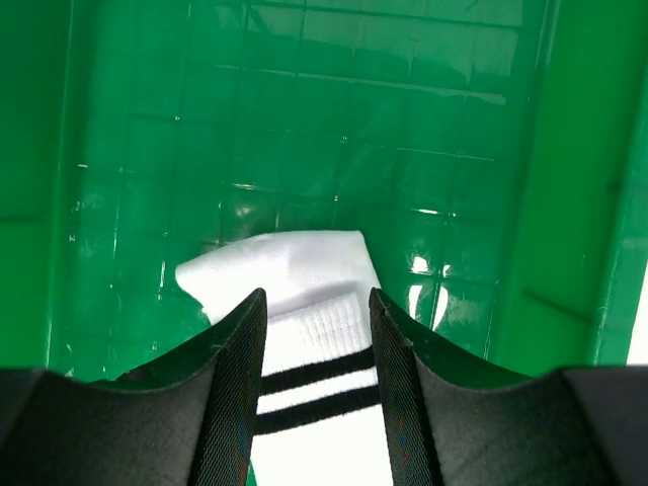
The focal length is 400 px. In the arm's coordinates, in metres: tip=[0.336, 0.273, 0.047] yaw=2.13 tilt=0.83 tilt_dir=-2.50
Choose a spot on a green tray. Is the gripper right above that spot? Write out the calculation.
Green tray: pixel (460, 131)
Spot straight below the gripper: (323, 289)
Offset right in the picture ≈ 0.060 m
Offset up in the picture ≈ 0.068 m
Picture right, in the arm's axes = (cos(yaw), sin(yaw)) = (cos(2.13), sin(2.13)) = (-0.531, 0.848)
Picture up, in the arm's axes = (-sin(yaw), cos(yaw)) = (-0.848, -0.531)
Move = offset right × picture right + offset up × picture up = 0.060 × (-0.531, 0.848) + 0.068 × (-0.848, -0.531) = (-0.090, 0.015) m
Target = tip + move = (0.336, 0.273) + (-0.090, 0.015) = (0.246, 0.288) m
Length of the move = √((-0.090)² + 0.015²) = 0.091 m
Lined up (within 0.02 m)? 0.091 ≥ 0.02, so no
